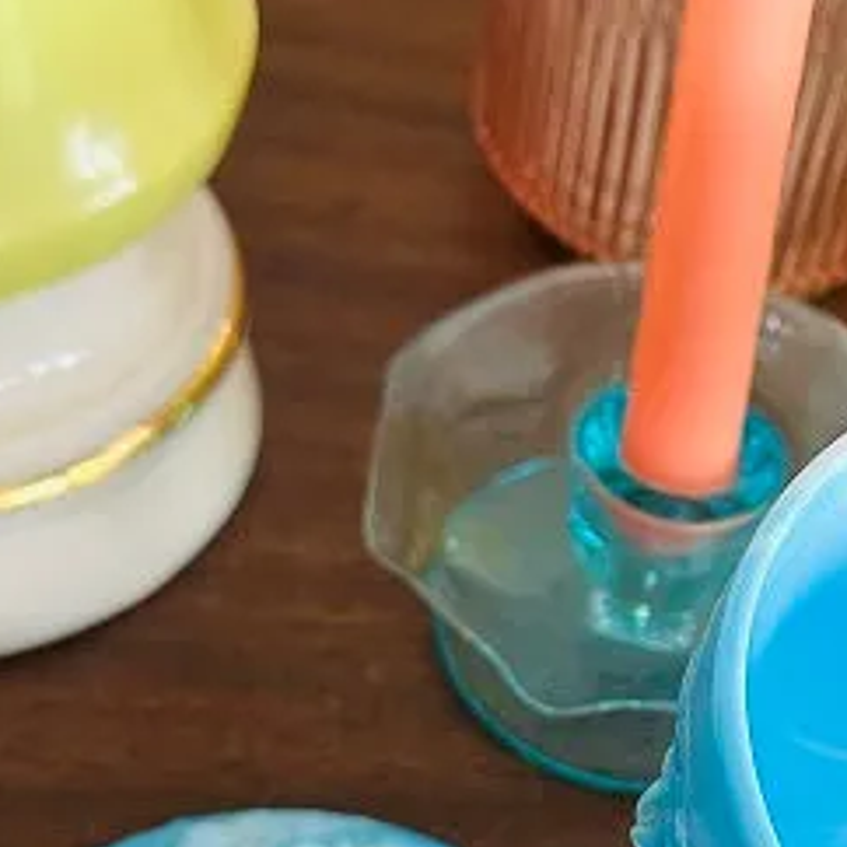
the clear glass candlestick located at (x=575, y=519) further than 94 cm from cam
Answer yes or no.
no
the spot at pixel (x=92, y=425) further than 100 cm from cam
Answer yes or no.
no
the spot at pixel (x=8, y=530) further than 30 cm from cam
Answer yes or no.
yes
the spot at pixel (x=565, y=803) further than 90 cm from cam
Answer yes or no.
no
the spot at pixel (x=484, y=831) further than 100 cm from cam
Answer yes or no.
no
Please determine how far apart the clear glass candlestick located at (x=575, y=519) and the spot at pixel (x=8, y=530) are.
Straight line: 9.8 cm.
